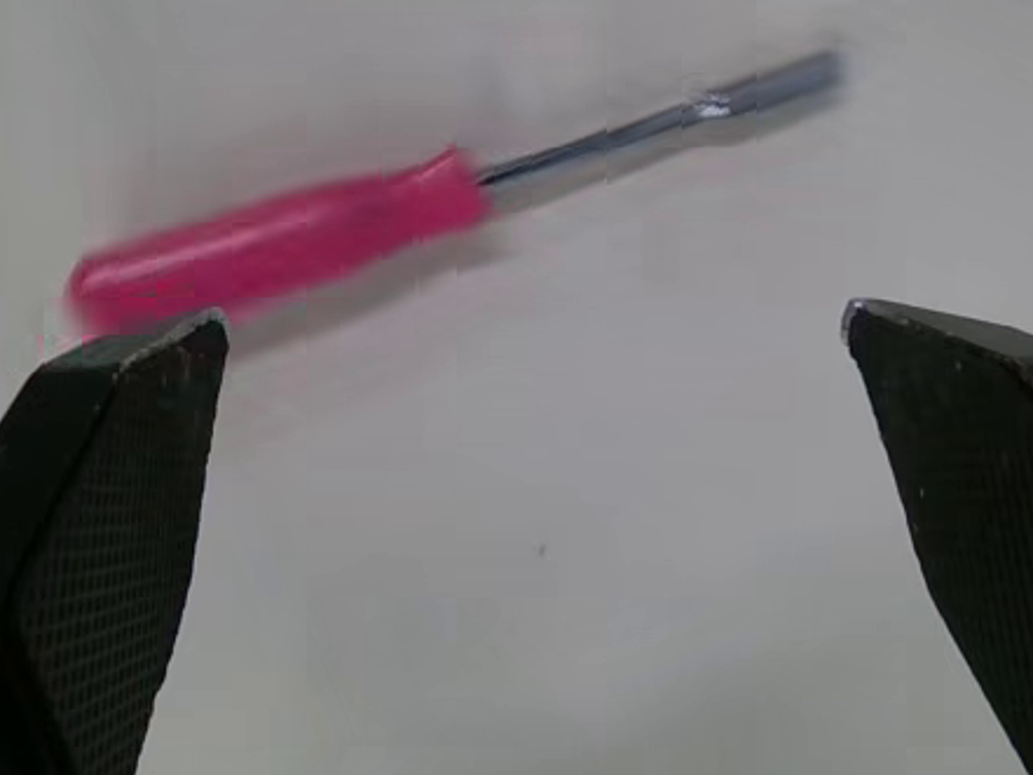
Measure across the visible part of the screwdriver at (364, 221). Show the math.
Physical size ≈ 16.6 cm
Edges: (72, 308), (842, 79)
Apparent size = sqrt((842 - 72)^2 + (308 - 79)^2) = 803 px
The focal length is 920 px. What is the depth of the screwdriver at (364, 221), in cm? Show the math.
Depth = focal length * physical size / apparent size = 920 * 16.6 / 803 = 19.0 cm
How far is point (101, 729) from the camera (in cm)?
6.6
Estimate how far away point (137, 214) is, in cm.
18.1
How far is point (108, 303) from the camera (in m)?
0.17
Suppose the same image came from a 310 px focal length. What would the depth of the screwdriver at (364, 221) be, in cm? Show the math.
Depth = focal length * physical size / apparent size = 310 * 16.6 / 803 = 6.4 cm
